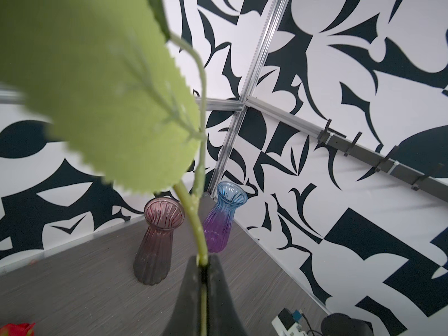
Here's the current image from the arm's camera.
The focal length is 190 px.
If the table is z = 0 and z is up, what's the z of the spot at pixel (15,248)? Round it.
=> 3 cm
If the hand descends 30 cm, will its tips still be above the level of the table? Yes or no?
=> Yes
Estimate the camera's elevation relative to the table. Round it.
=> 53 cm
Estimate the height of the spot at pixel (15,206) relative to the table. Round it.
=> 15 cm
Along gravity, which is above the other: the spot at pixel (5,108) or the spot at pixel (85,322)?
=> The spot at pixel (5,108)
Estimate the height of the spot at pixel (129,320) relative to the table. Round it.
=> 0 cm
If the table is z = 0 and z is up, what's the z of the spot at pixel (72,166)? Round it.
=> 23 cm
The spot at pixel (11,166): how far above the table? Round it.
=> 25 cm
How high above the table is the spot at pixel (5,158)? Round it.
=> 27 cm
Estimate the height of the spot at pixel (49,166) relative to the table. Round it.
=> 24 cm
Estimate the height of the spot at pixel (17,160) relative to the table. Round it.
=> 26 cm
